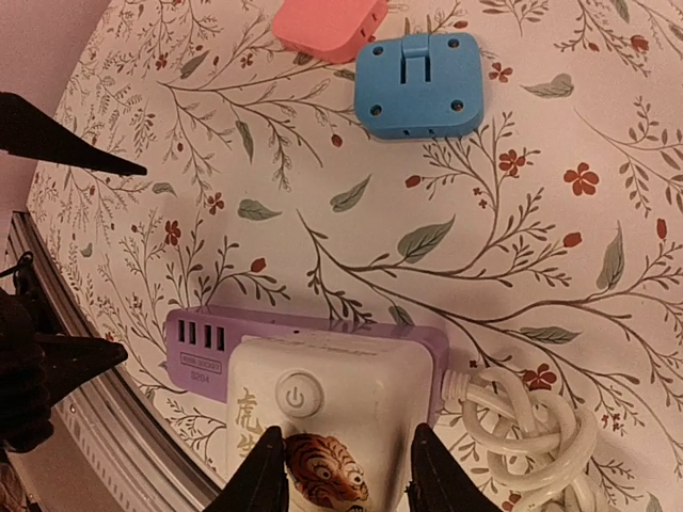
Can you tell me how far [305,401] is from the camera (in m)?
0.090

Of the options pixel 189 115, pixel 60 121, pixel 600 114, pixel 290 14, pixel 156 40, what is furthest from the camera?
pixel 60 121

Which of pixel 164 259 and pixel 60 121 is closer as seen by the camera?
pixel 164 259

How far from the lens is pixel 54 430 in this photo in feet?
1.101

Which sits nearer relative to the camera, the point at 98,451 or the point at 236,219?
the point at 236,219

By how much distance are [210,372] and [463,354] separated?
5.23 inches

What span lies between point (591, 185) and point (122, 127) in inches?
14.26

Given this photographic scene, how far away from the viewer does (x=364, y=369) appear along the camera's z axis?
8.8 cm

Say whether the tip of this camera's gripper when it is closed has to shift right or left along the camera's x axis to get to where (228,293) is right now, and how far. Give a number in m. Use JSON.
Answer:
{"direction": "left", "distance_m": 0.072}

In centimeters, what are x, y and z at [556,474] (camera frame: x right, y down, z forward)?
(7.9, 8.2, 10.2)

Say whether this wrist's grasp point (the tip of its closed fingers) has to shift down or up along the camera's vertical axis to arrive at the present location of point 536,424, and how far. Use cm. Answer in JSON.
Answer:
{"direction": "down", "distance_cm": 1.9}

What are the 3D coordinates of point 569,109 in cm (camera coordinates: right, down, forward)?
(11.2, -7.2, 14.7)

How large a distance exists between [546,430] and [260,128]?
0.227m

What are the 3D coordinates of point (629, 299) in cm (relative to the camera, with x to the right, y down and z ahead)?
(13.3, 2.1, 13.3)

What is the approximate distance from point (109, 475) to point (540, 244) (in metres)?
0.436

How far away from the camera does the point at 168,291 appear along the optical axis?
24.2 cm

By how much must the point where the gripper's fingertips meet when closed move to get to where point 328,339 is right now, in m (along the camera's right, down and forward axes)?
(-0.006, -0.025, 0.022)

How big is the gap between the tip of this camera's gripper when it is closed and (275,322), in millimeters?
91

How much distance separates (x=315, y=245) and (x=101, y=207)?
0.232m

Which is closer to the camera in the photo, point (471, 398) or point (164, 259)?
point (471, 398)

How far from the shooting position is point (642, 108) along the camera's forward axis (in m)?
0.130

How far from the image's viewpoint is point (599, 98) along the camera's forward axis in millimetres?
140

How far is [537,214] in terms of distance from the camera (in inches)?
6.02

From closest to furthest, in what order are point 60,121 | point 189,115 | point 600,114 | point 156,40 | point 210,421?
point 600,114 < point 210,421 < point 189,115 < point 156,40 < point 60,121

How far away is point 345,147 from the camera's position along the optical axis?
19.3 cm

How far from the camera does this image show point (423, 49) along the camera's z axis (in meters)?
0.162

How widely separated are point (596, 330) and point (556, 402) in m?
0.039
